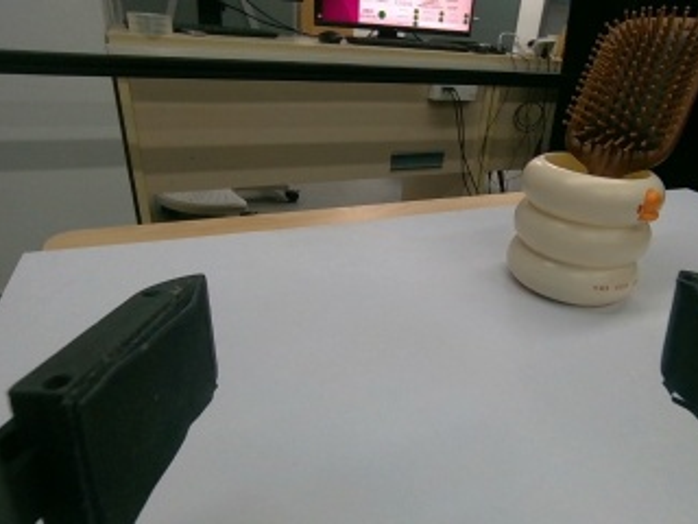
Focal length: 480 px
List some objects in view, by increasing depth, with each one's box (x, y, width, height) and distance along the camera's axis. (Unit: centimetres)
- black keyboard: [174, 24, 105, 15]; 140.0 cm
- black keyboard: [345, 37, 124, 15]; 166.7 cm

